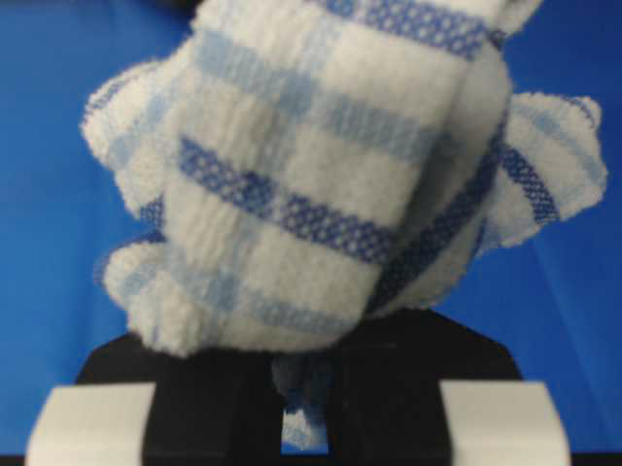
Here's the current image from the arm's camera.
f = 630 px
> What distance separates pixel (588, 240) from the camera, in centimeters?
Roughly 39.5 cm.
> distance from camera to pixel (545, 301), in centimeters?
Roughly 36.9 cm from the viewpoint.
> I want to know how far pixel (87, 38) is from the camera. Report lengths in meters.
Roughly 0.548 m.
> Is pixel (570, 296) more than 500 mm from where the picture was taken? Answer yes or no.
no
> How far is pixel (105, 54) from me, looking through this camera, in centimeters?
It's about 53.2 cm away.
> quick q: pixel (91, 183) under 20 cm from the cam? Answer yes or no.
no
